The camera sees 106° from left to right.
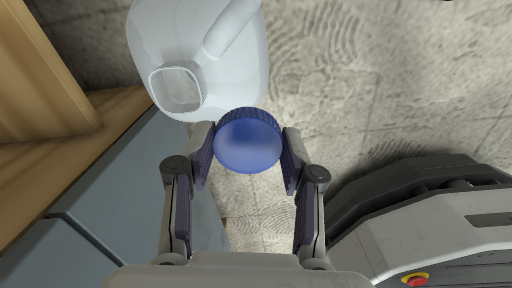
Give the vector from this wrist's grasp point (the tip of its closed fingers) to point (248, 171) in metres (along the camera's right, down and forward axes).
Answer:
(0.000, 0.018, 0.013)

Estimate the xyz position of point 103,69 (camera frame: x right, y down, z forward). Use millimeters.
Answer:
(-304, -149, 390)

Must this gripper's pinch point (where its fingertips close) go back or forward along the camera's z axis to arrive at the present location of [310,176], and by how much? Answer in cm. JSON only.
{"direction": "back", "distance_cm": 3.6}

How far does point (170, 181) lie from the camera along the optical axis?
96mm

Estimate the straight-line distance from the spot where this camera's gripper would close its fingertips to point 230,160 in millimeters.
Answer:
17

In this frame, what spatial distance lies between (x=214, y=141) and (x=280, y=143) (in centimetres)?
4.5

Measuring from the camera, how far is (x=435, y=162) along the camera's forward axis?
463mm

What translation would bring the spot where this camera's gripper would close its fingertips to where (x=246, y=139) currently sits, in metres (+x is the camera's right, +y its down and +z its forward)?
(-0.001, -0.006, -0.005)

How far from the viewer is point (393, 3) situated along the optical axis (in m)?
0.33

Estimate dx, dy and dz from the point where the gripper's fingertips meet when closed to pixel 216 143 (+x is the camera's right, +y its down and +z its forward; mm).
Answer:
(-21, -3, -3)

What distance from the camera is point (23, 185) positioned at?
174 mm

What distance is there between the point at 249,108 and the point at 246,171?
0.157ft

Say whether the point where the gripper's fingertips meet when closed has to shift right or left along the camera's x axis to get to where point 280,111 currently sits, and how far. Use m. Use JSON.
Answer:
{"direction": "right", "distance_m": 0.062}

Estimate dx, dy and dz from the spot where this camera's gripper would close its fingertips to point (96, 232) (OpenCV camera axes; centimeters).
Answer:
(-13.1, 7.3, 3.1)

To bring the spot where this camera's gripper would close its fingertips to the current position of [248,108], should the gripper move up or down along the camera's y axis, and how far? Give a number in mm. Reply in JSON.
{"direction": "up", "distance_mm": 27}

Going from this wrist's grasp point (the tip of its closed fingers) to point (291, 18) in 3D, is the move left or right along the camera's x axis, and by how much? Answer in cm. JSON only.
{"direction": "right", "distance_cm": 6.8}

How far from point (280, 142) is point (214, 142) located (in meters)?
0.04

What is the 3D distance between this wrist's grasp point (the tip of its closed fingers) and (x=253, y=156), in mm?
8

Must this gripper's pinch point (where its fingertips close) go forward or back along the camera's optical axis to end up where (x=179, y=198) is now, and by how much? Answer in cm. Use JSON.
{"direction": "back", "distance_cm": 5.4}

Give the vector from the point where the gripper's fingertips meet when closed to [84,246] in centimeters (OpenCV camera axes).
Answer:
(-13.1, 7.9, 1.9)
